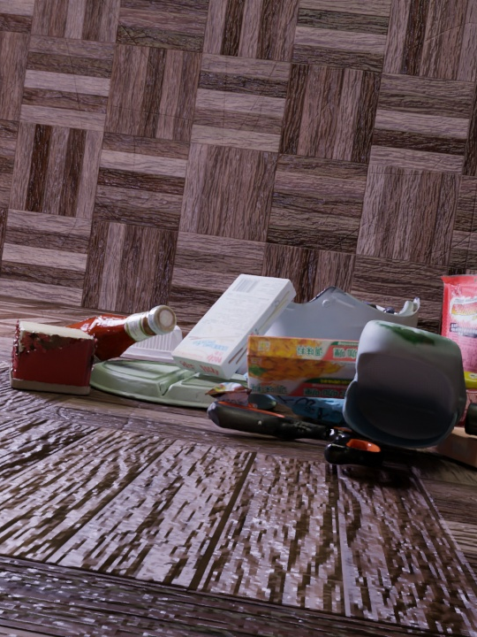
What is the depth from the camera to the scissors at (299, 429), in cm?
74.4
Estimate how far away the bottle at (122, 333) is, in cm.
101.0
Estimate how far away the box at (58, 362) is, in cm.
91.9
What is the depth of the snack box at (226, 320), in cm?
99.9
